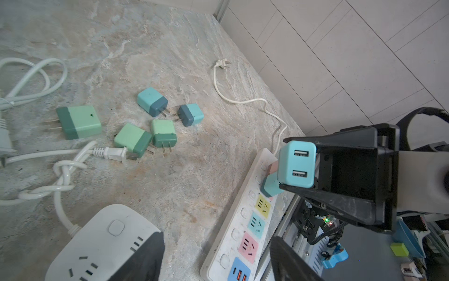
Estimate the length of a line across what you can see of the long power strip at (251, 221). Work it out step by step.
Physical span ≈ 8.3 cm
Edge pixels: (229, 211), (267, 229)
Apparent span = √((267 − 229)² + (229 − 211)²) = 42 px
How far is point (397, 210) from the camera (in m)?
0.150
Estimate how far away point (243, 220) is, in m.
0.290
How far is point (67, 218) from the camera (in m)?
0.188
